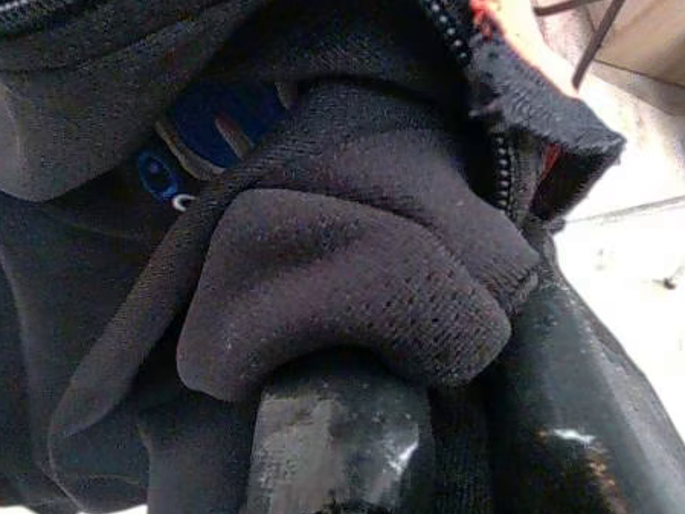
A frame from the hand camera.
| point (241, 258) depth (from camera) | 7cm |
| point (55, 87) z distance from camera | 9cm |
| point (432, 44) z distance from camera | 7cm |
| point (449, 279) range from camera | 6cm |
| depth of point (272, 356) | 6cm |
